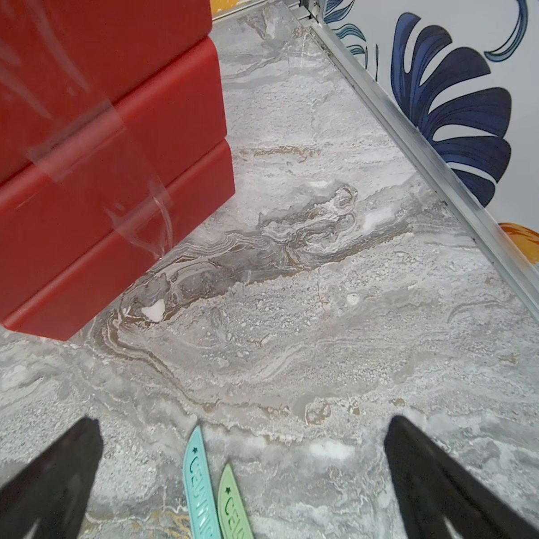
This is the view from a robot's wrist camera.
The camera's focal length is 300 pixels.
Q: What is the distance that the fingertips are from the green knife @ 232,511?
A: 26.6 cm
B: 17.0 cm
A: B
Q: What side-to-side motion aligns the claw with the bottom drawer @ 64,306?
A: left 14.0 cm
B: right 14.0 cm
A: A
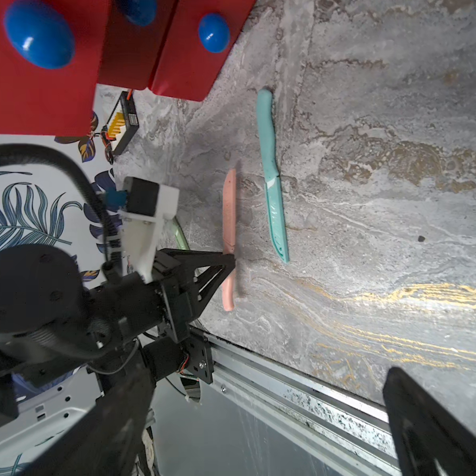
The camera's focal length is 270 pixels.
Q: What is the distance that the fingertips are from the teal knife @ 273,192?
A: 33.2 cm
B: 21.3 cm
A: B
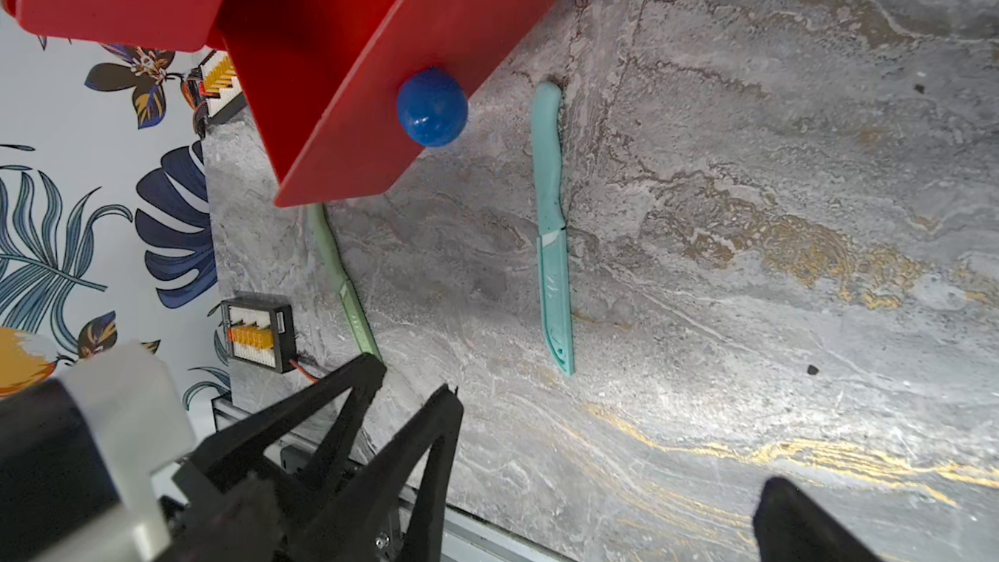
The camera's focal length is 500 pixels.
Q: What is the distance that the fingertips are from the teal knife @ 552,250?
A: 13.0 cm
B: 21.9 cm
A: B
